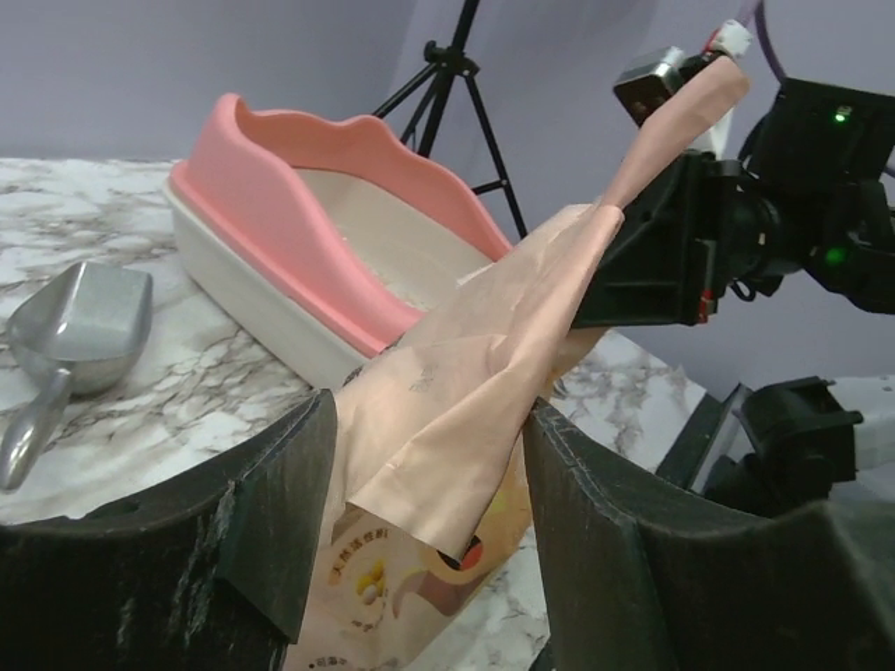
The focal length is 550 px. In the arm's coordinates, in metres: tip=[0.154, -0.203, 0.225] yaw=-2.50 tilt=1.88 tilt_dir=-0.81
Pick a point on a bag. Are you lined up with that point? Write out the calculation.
Bag: at (427, 513)
Going straight down, the gripper lands at: (427, 411)
Offset right in the image: about 0.004 m
Offset up in the image: about -0.026 m
Image right, in the arm's axes = (cos(yaw), sin(yaw)) = (cos(-2.50), sin(-2.50)) = (-0.801, -0.598)
Image up, in the arm's axes = (-sin(yaw), cos(yaw)) = (0.598, -0.801)
Move = offset right * image right + offset up * image up = 0.004 * (-0.801, -0.598) + (-0.026) * (0.598, -0.801) = (-0.019, 0.018) m
Goal = tip + move = (0.154, -0.203) + (-0.019, 0.018) = (0.135, -0.185) m
Length of the move = sqrt((-0.019)^2 + 0.018^2) = 0.026 m
Lined up (within 0.02 m)? 0.026 >= 0.02, so no
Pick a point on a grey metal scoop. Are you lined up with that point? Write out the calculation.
Grey metal scoop: at (79, 334)
Going straight down, the gripper lands at: (427, 411)
Offset right in the image: about -0.217 m
Offset up in the image: about 0.234 m
Image right, in the arm's axes = (cos(yaw), sin(yaw)) = (cos(-2.50), sin(-2.50)) = (-0.801, -0.598)
Image up, in the arm's axes = (-sin(yaw), cos(yaw)) = (0.598, -0.801)
Move = offset right * image right + offset up * image up = -0.217 * (-0.801, -0.598) + 0.234 * (0.598, -0.801) = (0.314, -0.058) m
Goal = tip + move = (0.154, -0.203) + (0.314, -0.058) = (0.468, -0.261) m
Length of the move = sqrt(0.314^2 + (-0.058)^2) = 0.319 m
Lined up (within 0.02 m)? 0.319 >= 0.02, so no
